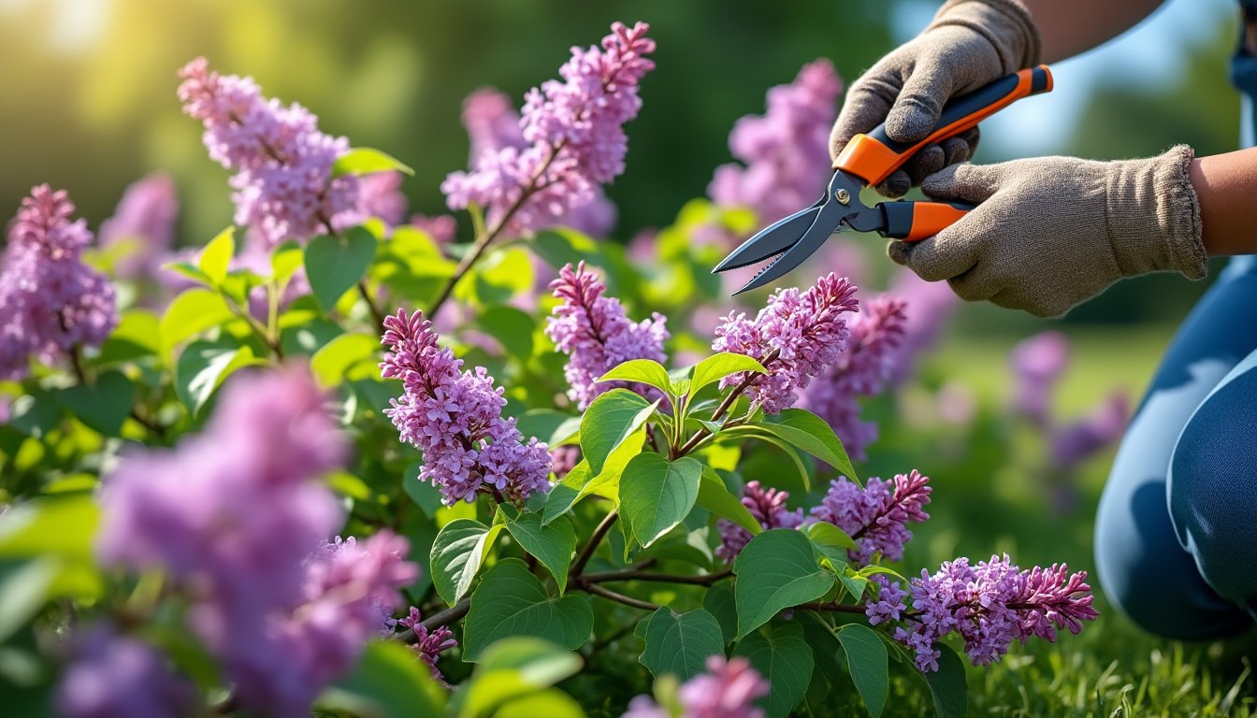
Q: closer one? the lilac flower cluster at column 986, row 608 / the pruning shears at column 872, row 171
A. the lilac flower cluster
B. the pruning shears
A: A
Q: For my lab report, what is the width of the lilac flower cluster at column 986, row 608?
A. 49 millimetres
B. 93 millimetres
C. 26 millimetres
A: A
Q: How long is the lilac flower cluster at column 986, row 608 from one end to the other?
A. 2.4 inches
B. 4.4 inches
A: B
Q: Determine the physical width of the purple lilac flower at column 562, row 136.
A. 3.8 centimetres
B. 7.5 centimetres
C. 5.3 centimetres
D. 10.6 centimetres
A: B
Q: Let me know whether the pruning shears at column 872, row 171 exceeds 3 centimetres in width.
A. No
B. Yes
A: B
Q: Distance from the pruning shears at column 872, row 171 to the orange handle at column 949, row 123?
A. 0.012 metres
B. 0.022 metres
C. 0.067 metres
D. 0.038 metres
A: C
